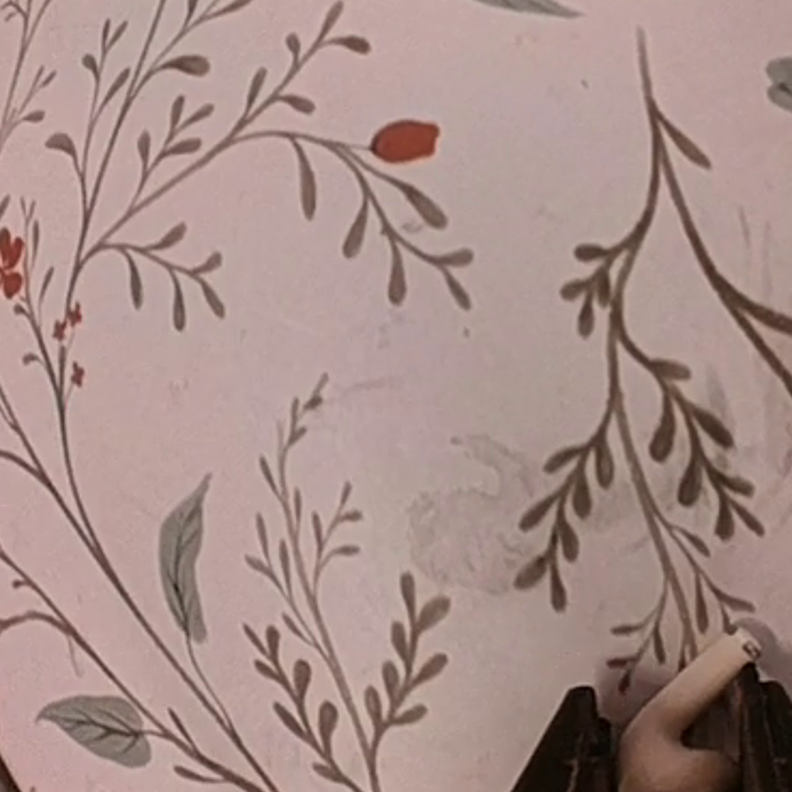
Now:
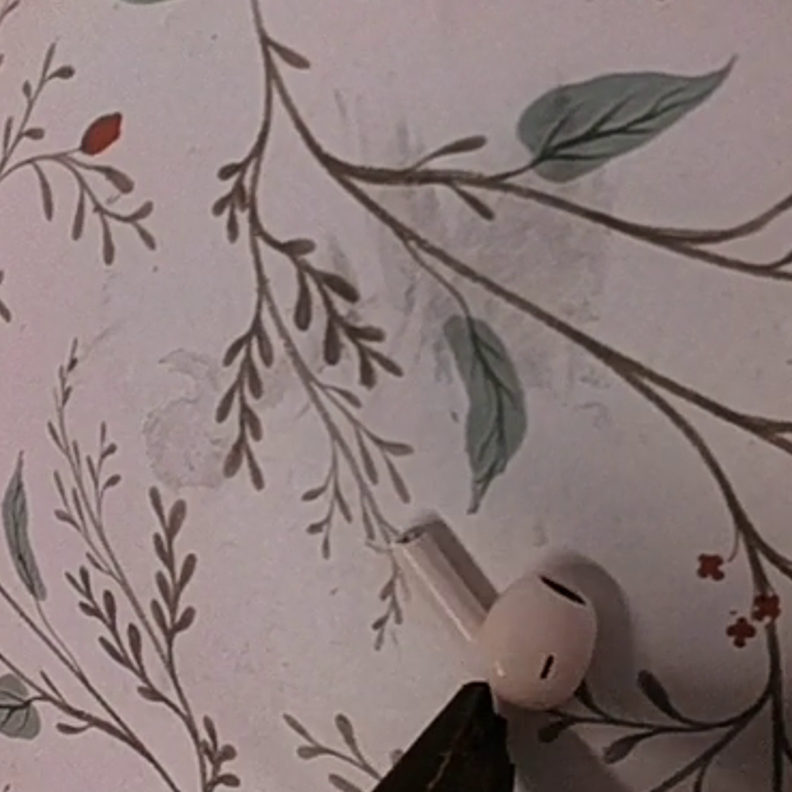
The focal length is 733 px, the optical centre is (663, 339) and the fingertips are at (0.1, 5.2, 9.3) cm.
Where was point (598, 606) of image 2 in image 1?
out of view
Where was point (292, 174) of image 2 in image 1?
[674, 286]
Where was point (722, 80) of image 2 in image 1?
out of view
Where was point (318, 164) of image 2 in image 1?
[709, 284]
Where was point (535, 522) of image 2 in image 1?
out of view
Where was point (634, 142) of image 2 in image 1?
out of view
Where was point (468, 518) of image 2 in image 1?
out of view
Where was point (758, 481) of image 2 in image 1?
out of view
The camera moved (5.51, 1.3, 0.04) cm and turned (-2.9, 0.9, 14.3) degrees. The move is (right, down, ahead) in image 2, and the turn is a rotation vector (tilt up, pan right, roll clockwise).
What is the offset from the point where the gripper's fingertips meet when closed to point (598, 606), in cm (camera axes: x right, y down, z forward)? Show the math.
Same point in image 1: out of view, so can't triangulate
Estimated depth ≈ 9.7 cm
Right of the camera ≈ -0.9 cm
Down from the camera ≈ 3.7 cm
Offset = (right, down, depth) − fingertips = (-0.9, 3.7, 9.7) − (0.1, 5.2, 9.3) = (-1.0, -1.5, 0.4) cm
Between the fingers? maybe
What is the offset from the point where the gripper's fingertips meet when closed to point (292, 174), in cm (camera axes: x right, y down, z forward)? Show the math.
Same point in image 1: (674, 286)
Lens distortion: too large to triangulate
Estimated depth ≈ 10.2 cm
Right of the camera ≈ -5.8 cm
Down from the camera ≈ -2.5 cm
Offset = (right, down, depth) − fingertips = (-5.8, -2.5, 10.2) − (0.1, 5.2, 9.3) = (-5.9, -7.7, 0.9) cm
Between the fingers? no
